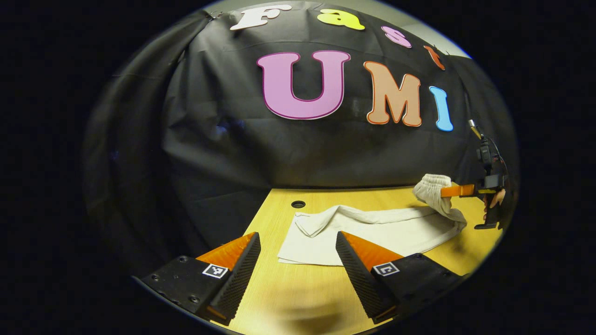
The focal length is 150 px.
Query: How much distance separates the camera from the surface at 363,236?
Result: 32.4 centimetres
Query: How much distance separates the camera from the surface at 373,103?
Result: 45.1 centimetres
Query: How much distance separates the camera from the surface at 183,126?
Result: 42.2 centimetres
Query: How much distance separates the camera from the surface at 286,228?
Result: 39.1 centimetres
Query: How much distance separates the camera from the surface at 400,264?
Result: 5.9 centimetres
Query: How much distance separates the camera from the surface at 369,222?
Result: 36.5 centimetres
